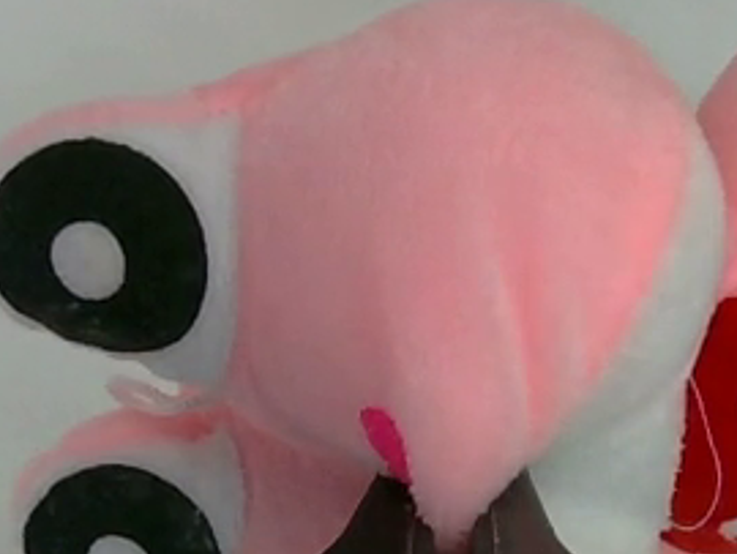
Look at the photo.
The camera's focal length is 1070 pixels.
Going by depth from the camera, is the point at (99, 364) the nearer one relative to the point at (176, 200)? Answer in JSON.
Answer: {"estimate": false}
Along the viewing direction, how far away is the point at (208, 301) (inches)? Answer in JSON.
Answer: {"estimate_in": 5.3}
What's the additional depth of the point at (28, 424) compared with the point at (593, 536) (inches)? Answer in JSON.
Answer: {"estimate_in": 8.0}
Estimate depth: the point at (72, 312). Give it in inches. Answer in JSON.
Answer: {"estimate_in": 5.4}
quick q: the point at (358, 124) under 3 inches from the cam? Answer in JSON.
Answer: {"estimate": false}
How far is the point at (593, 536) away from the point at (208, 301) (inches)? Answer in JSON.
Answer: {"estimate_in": 2.4}
